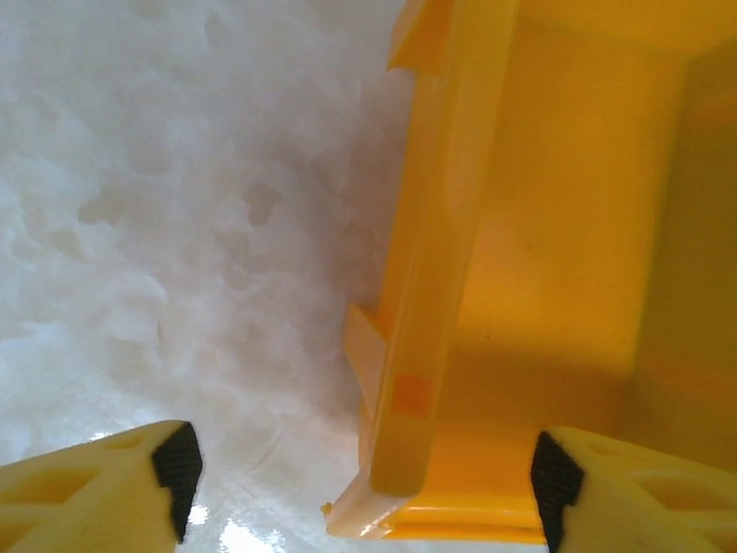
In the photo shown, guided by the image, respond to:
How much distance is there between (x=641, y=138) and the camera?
16.4cm

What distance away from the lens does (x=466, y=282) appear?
6.19 inches

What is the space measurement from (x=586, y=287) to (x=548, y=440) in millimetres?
95

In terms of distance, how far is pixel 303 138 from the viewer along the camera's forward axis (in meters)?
0.148

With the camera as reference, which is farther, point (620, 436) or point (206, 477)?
point (620, 436)

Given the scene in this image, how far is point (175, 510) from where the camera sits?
3.31 inches

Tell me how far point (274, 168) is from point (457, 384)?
0.096 m

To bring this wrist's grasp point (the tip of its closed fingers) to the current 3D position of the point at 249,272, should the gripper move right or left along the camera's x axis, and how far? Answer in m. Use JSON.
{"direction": "left", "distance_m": 0.037}

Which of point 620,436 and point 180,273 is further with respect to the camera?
point 620,436

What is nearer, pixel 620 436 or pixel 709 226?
pixel 709 226

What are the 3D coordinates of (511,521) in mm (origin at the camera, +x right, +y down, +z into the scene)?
(47, 75, 140)

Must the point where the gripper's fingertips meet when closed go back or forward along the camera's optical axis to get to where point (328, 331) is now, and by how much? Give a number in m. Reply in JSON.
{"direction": "forward", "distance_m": 0.060}

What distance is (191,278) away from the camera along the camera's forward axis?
145 mm

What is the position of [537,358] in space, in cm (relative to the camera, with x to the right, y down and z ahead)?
(6.4, 2.8, 16.3)

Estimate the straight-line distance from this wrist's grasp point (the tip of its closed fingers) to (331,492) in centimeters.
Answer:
7.5

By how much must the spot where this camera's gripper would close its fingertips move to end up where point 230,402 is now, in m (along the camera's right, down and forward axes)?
(-0.044, 0.006, 0.055)

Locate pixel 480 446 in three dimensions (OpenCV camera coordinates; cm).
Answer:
(4.2, 5.8, 15.9)

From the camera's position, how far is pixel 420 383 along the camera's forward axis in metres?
0.078

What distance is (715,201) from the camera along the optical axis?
149mm

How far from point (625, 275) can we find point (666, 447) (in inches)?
2.38

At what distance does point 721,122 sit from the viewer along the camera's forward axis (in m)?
0.151

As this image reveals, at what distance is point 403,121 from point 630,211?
3.54 inches

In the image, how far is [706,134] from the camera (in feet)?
0.510

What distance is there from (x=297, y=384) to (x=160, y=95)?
0.102 meters

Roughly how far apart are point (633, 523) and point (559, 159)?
12.9 centimetres
